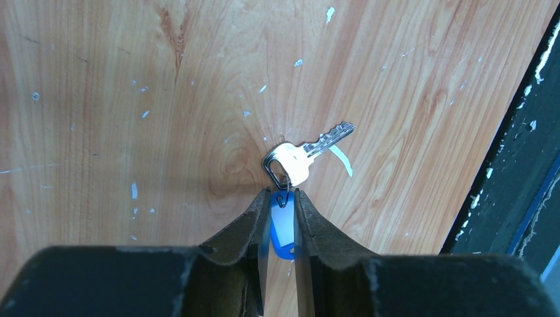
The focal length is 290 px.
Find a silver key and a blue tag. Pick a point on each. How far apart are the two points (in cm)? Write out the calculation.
Silver key: at (294, 156), depth ≈ 15.2 cm
Blue tag: at (280, 214), depth ≈ 16.0 cm
Offset across the image ≈ 3.3 cm
Depth offset = 16.0 - 15.2 = 0.8 cm
Total distance = sqrt(offset across the image^2 + depth offset^2) = sqrt(3.3^2 + 0.8^2) = 3.4 cm
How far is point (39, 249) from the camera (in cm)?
13.4
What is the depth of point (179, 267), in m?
0.03
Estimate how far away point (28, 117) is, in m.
0.12
